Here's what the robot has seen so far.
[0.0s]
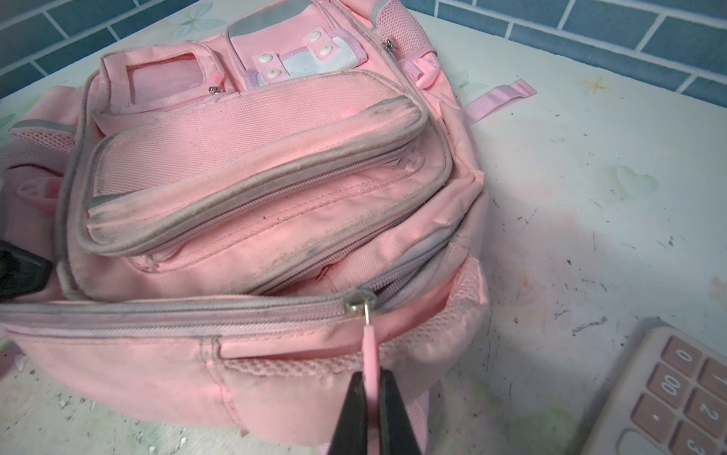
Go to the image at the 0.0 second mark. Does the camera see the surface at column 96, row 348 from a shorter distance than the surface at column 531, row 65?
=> yep
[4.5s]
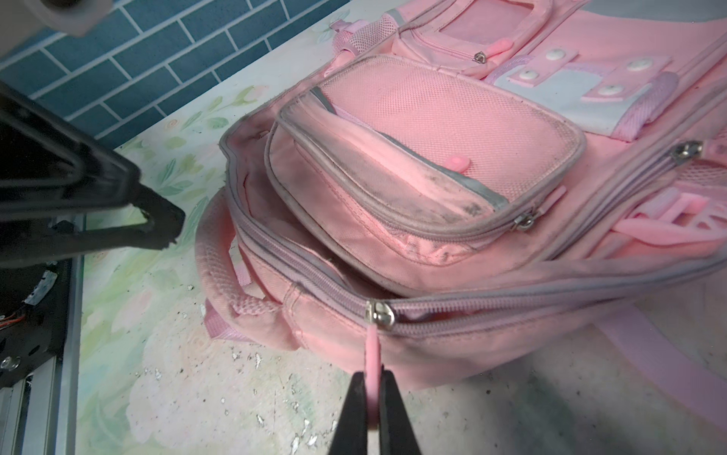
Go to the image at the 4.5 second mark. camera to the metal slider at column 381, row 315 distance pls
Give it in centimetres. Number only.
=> 9.9
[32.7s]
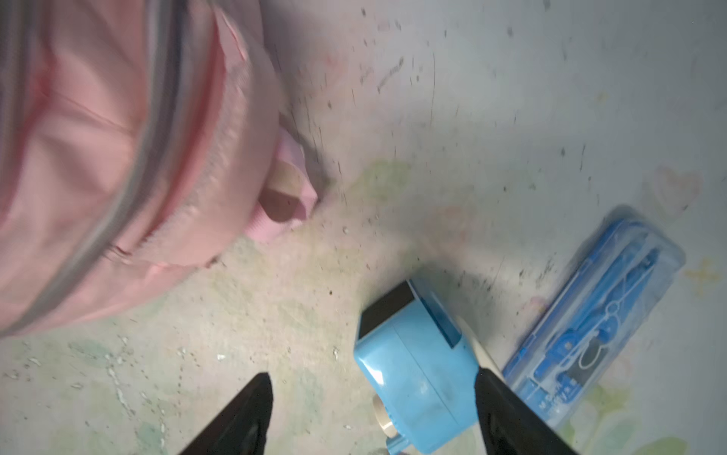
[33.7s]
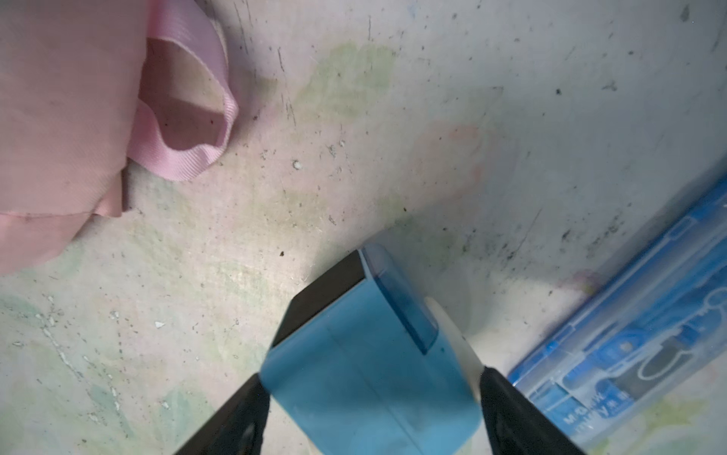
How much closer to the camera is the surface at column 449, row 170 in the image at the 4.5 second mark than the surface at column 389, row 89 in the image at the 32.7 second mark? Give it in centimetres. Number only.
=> 3.9
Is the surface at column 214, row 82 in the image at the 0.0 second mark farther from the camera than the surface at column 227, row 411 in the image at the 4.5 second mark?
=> yep
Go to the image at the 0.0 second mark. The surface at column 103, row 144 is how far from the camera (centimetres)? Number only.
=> 18.9
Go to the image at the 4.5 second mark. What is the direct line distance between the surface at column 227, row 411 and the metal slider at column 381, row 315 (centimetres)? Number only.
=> 16.7
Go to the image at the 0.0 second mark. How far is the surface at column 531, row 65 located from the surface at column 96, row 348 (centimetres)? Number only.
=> 46.2
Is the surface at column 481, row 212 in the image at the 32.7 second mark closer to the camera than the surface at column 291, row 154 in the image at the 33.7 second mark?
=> nope
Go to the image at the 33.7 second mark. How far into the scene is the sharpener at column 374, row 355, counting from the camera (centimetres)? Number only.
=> 8.3
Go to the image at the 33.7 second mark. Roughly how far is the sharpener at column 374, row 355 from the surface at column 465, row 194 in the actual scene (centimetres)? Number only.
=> 8.4
